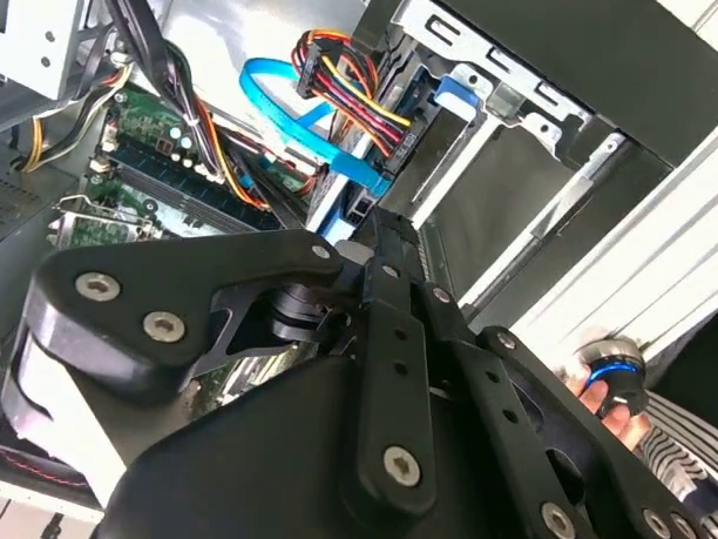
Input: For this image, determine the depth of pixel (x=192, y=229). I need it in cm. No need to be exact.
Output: The range from the camera to pixel (x=192, y=229) is 38cm.
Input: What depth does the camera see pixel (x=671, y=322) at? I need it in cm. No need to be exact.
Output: The camera sees pixel (x=671, y=322) at a depth of 44cm.
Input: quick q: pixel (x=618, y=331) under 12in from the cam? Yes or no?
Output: no
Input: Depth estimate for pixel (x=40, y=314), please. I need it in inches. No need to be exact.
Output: Looking through the camera, pixel (x=40, y=314) is about 3in away.
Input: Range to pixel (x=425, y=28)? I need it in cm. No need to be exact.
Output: The camera is separated from pixel (x=425, y=28) by 16cm.
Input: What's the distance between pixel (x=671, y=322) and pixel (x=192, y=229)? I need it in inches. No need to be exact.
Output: The 3D distance between pixel (x=671, y=322) and pixel (x=192, y=229) comes to 18in.
